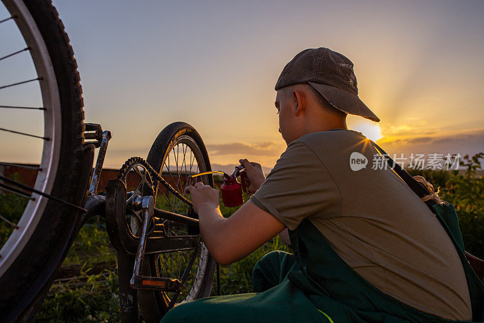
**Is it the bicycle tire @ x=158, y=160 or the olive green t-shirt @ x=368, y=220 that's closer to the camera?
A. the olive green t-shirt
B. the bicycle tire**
A

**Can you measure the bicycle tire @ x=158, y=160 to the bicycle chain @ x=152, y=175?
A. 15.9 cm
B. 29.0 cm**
A

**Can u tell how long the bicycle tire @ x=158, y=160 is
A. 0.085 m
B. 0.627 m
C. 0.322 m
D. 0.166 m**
B

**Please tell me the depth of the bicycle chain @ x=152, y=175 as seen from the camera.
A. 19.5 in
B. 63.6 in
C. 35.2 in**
B

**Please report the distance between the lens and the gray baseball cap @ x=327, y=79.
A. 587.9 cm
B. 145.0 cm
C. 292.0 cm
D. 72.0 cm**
B

